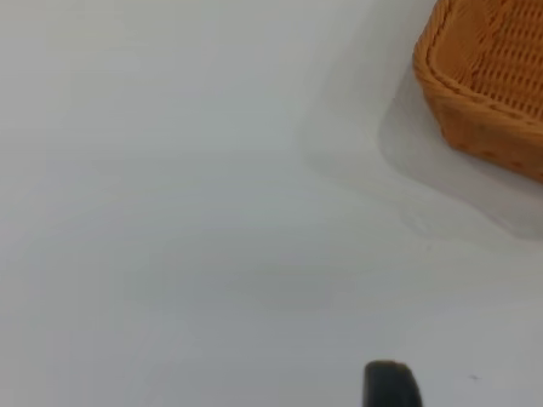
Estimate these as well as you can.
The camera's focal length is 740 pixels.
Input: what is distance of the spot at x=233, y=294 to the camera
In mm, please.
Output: 495
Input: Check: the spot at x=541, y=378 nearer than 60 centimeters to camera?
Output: yes
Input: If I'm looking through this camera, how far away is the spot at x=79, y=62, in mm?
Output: 589
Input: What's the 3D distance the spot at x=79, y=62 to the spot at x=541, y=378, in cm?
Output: 40.8
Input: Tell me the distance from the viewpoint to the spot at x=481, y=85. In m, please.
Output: 0.553
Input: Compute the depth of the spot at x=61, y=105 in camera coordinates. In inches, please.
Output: 22.4
